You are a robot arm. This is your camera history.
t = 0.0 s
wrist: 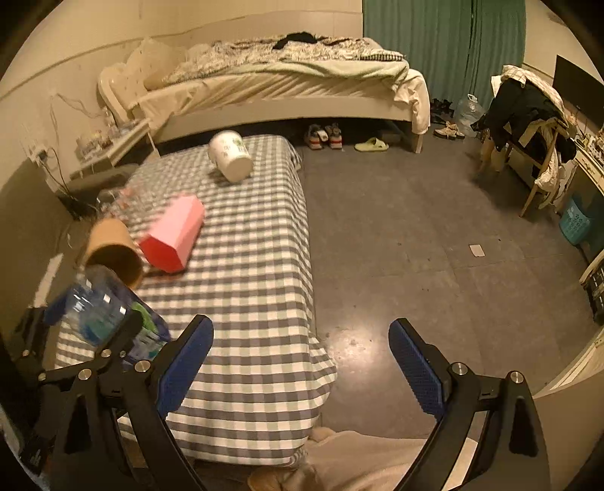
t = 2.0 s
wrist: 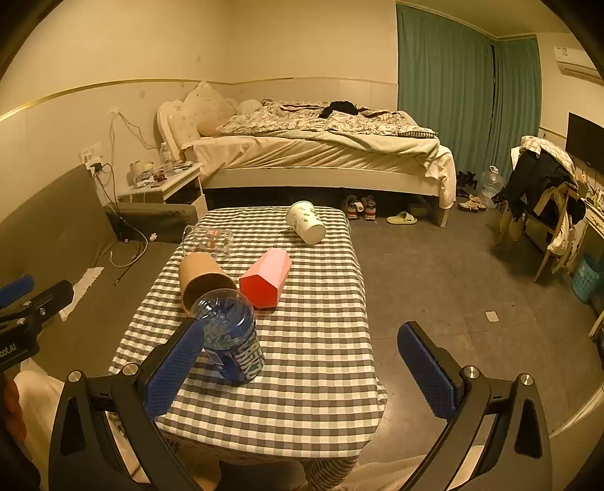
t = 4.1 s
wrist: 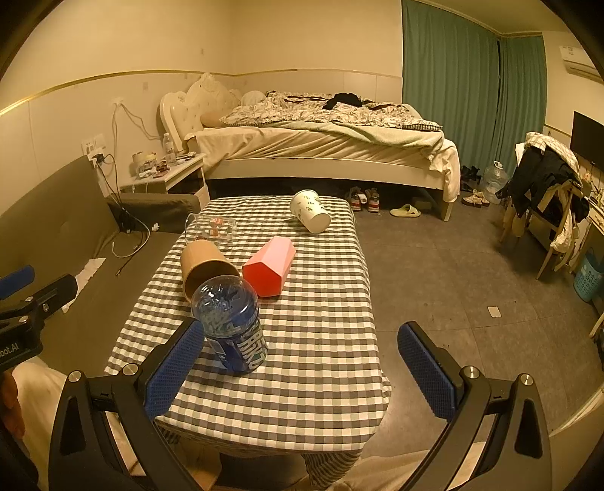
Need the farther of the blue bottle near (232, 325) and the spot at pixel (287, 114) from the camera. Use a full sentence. When the blue bottle near (232, 325) and the spot at pixel (287, 114) are compared by camera distance, the farther is the spot at pixel (287, 114).
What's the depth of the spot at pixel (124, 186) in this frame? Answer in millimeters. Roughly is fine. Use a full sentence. The distance from the camera to the spot at pixel (124, 186) is 1035 millimeters.
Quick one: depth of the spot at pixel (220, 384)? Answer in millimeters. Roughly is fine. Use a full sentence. In this image, the depth of the spot at pixel (220, 384) is roughly 240 millimeters.
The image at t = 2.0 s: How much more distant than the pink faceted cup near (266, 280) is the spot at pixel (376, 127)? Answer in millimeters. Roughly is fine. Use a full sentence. Relative to the camera, the spot at pixel (376, 127) is deeper than the pink faceted cup near (266, 280) by 1036 millimeters.
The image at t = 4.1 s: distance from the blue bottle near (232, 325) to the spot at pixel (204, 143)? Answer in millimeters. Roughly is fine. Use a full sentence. distance from the blue bottle near (232, 325) to the spot at pixel (204, 143) is roughly 1611 millimeters
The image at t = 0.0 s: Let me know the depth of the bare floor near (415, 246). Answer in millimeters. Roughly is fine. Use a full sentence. From where the picture was taken, the bare floor near (415, 246) is about 927 millimeters away.
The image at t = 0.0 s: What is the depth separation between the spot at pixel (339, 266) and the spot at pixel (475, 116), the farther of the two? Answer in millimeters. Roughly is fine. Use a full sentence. From the viewpoint, the spot at pixel (475, 116) is farther than the spot at pixel (339, 266) by approximately 663 millimeters.
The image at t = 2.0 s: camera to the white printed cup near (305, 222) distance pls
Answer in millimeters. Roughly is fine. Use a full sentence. The white printed cup near (305, 222) sits 479 millimeters from the camera.
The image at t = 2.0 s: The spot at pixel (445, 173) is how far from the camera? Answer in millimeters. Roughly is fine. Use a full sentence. The spot at pixel (445, 173) lies at roughly 1316 millimeters from the camera.
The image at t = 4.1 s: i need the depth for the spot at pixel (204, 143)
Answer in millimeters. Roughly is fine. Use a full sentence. Along the camera's viewing axis, the spot at pixel (204, 143) is 1420 millimeters out.
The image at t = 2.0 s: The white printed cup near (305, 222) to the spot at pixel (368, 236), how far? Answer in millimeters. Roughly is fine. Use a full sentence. The distance separating the white printed cup near (305, 222) and the spot at pixel (368, 236) is roughly 1084 millimeters.
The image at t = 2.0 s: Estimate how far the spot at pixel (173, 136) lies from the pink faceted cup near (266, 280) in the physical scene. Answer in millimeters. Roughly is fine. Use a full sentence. The pink faceted cup near (266, 280) and the spot at pixel (173, 136) are 1631 millimeters apart.
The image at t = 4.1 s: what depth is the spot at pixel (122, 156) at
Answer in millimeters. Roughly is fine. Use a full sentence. The distance from the camera to the spot at pixel (122, 156) comes out to 1004 millimeters.
